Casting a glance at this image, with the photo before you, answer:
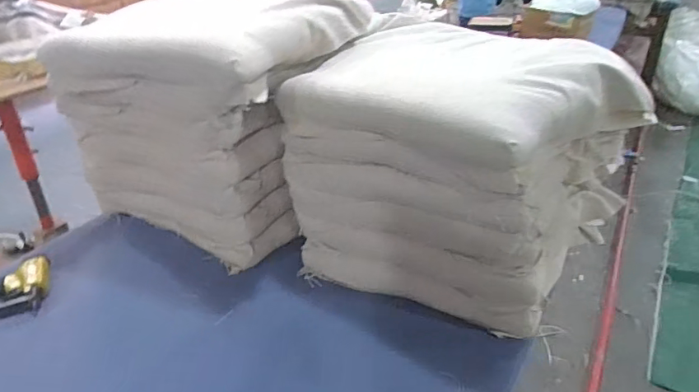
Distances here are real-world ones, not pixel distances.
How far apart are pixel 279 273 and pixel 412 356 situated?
326 mm

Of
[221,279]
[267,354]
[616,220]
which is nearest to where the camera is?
[267,354]

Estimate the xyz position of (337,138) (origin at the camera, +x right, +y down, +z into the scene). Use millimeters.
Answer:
(-21, -96, 877)

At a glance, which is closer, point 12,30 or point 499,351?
point 499,351

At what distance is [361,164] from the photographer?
887 mm

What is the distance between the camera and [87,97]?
0.988m

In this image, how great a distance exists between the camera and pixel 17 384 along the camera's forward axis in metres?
0.830

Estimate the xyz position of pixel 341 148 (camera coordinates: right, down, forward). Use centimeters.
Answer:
(-1.4, -8.0, 88.8)

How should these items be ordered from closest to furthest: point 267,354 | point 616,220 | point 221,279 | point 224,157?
point 267,354 < point 224,157 < point 221,279 < point 616,220

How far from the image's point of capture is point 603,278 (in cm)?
220.1

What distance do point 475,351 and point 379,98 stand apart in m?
0.432

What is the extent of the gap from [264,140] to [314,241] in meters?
0.218

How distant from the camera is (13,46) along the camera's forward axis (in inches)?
50.99

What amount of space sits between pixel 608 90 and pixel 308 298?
614 millimetres

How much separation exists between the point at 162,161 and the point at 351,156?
1.246 feet

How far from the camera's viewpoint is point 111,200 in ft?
3.771

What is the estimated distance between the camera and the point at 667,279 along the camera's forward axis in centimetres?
216.2

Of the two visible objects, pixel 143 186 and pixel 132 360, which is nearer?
pixel 132 360

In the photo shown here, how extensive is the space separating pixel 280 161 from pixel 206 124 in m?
0.176

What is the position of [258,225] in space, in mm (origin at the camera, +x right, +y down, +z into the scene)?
(-182, 58, 1040)

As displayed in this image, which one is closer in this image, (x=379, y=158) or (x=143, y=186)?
(x=379, y=158)

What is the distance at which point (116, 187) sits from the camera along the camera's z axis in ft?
3.666

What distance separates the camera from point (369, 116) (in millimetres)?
808
